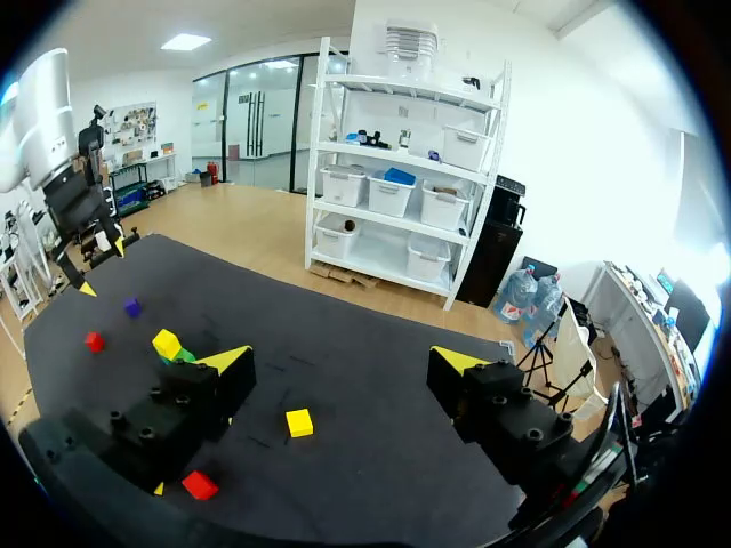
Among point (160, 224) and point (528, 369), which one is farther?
point (160, 224)

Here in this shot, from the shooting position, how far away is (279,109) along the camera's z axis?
2951 millimetres

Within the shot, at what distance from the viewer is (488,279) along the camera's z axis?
160.6 cm

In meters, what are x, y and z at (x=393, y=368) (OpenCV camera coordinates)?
(0.078, 0.180, 0.390)

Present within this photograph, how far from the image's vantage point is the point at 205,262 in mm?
580

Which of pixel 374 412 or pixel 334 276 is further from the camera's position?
pixel 334 276

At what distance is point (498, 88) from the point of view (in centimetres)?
115.5

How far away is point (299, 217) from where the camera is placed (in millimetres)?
2790

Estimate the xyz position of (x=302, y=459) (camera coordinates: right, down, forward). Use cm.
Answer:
(-6.2, 25.7, 23.8)

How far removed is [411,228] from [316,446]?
139.2 centimetres

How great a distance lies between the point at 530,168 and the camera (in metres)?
1.435

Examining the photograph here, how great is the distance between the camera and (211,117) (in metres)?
3.184

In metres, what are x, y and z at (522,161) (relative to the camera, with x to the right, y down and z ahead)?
(1.399, -0.839, 1.439)

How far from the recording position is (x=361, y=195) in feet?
5.185

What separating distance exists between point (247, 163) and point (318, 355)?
4.062 metres

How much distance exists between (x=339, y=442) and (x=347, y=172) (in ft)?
4.810

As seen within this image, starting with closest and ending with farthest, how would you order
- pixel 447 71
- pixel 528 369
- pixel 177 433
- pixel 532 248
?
pixel 177 433, pixel 447 71, pixel 528 369, pixel 532 248

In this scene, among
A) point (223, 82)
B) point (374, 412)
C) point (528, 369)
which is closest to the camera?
point (374, 412)

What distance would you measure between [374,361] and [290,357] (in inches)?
5.70

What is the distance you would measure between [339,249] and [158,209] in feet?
9.877

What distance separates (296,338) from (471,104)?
163.6cm

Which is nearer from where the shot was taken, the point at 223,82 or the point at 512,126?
the point at 512,126

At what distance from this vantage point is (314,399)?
32.4 centimetres
